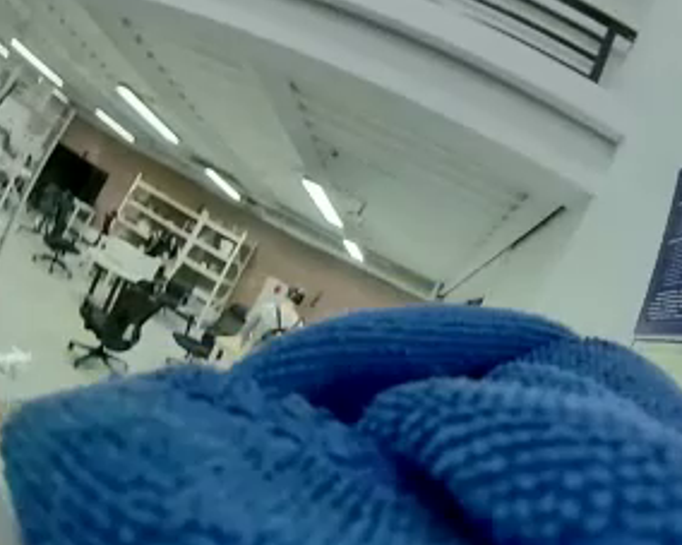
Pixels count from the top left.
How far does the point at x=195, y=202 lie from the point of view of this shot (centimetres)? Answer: 731.5 centimetres from the camera.
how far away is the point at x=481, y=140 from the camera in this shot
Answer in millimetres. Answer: Close to 1348 millimetres.
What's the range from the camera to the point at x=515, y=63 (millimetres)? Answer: Looks like 1247 millimetres.
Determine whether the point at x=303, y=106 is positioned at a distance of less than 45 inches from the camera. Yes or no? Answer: No.
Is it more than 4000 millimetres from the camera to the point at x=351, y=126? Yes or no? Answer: No.
